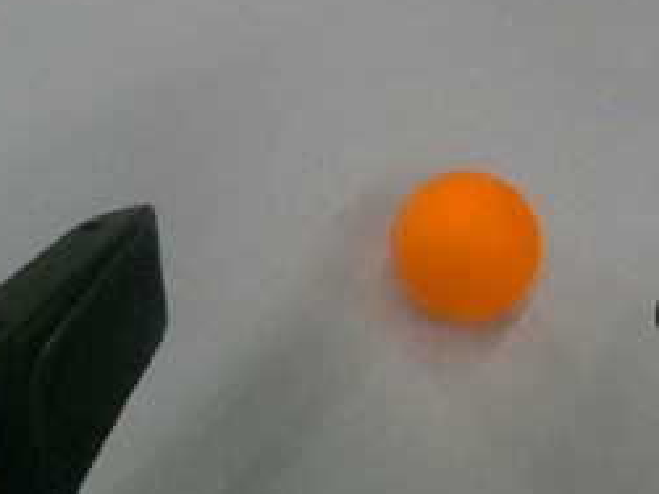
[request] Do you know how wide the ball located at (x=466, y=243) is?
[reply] 3.8 centimetres
